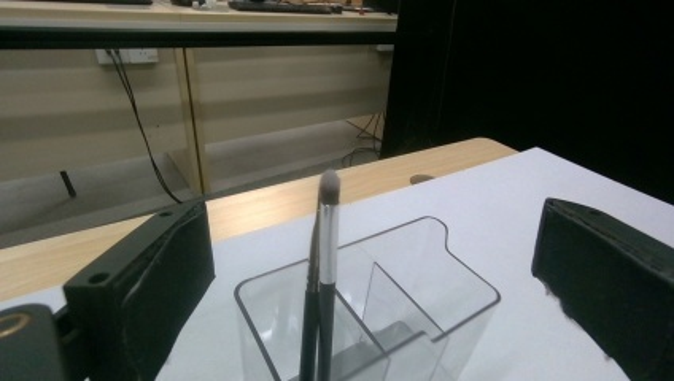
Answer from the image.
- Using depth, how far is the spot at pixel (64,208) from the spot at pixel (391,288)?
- Approximately 64.5 inches
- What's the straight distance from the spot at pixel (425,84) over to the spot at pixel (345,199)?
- Approximately 43.8 inches
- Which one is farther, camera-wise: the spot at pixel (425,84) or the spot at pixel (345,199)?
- The spot at pixel (425,84)
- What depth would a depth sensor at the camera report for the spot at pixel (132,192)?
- Approximately 59.4 inches
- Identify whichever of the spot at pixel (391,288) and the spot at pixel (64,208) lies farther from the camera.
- The spot at pixel (64,208)
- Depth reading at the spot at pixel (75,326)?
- Approximately 2.0 inches
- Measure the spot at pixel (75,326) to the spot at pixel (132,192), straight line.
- Approximately 66.5 inches
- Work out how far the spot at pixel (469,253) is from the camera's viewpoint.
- Approximately 13.5 inches
